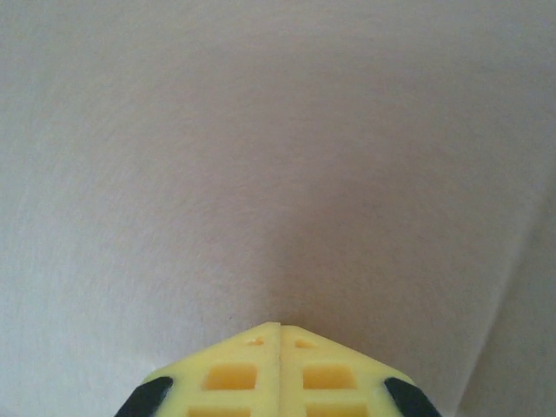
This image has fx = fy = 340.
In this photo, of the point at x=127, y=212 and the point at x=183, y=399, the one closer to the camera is the point at x=183, y=399.
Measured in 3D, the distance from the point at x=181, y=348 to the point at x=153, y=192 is 4.9 cm.
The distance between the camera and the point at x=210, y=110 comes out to 9.2 cm.
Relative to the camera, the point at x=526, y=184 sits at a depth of 7.7 cm.
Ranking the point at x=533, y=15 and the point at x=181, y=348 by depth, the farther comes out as the point at x=181, y=348.
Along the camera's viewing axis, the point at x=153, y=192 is 10.0 cm out.
